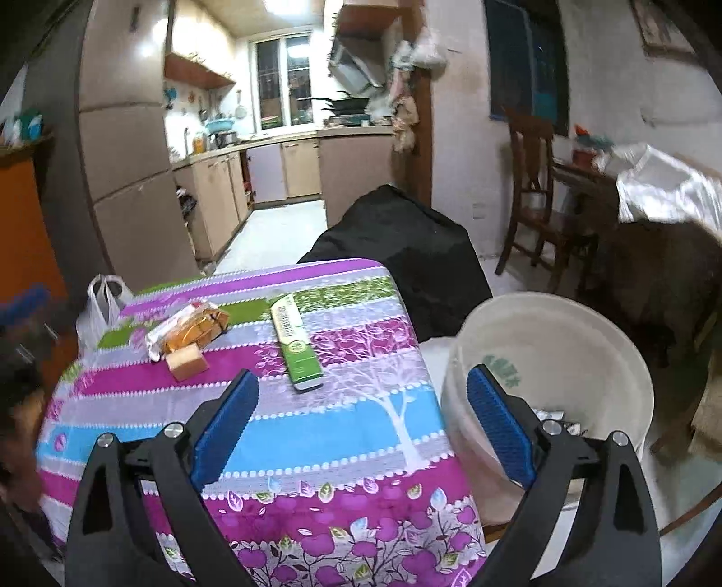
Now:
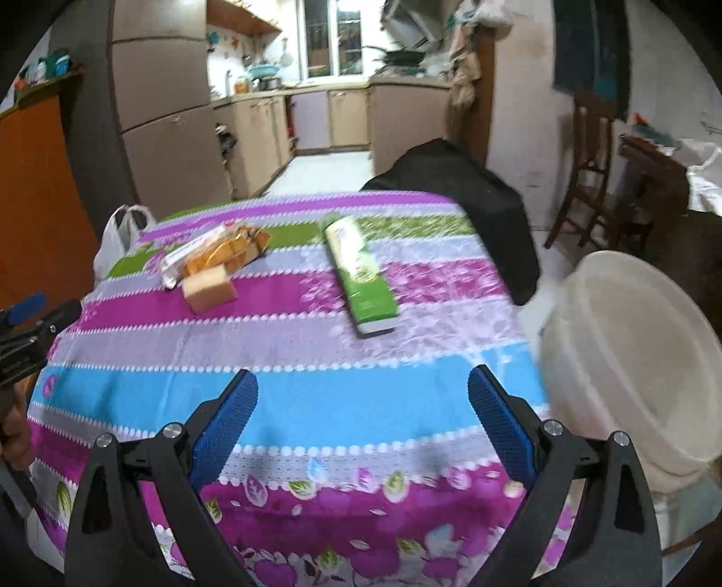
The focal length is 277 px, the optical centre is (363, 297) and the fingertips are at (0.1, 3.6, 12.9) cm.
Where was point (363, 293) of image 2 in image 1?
[297, 361]
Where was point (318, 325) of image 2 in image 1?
[269, 386]
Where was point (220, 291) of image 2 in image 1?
[196, 364]
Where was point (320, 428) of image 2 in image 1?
[273, 457]
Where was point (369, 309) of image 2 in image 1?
[302, 373]
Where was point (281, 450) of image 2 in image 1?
[249, 473]
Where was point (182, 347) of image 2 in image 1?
[172, 408]
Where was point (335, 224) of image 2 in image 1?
[278, 302]
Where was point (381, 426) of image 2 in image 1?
[314, 453]
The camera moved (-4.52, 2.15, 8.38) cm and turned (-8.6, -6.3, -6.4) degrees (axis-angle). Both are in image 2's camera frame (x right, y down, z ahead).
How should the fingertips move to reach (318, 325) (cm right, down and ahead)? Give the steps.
Match in image 1: (269, 386)
Lens distortion: too large to triangulate
Estimated depth: about 22.9 cm
Right of the camera = (x - centre x) * depth / focal length = (318 - 363) * 22.9 / 277 = -3.7 cm
Down from the camera = (y - centre y) * depth / focal length = (325 - 297) * 22.9 / 277 = 2.3 cm
Offset = (right, down, depth) - fingertips = (-3.7, 2.3, 22.9) - (0.1, 3.6, 12.9) = (-3.8, -1.3, 10.0) cm
If I closed now, would that point be between the fingertips? no
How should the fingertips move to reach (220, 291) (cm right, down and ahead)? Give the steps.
Match in image 1: (196, 364)
Lens distortion: too large to triangulate
Estimated depth: about 24.1 cm
Right of the camera: about -13.8 cm
Down from the camera: about -0.6 cm
Offset = (right, down, depth) - fingertips = (-13.8, -0.6, 24.1) - (0.1, 3.6, 12.9) = (-13.9, -4.2, 11.2) cm
If I closed now, would that point be between the fingertips? no
